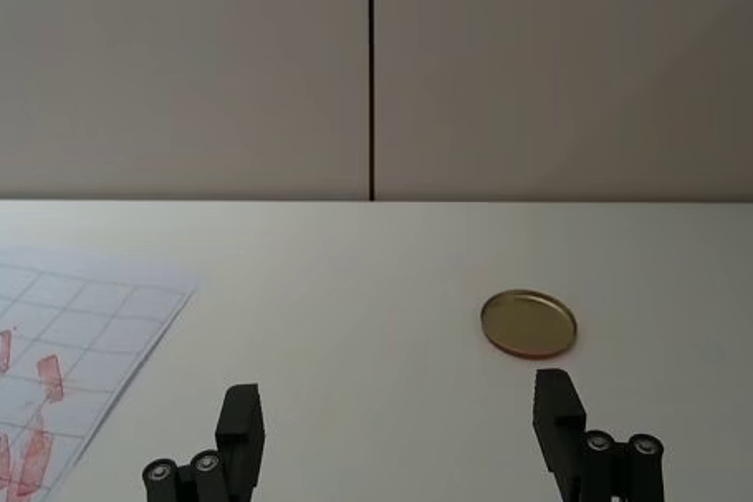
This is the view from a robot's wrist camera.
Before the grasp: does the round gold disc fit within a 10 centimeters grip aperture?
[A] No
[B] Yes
B
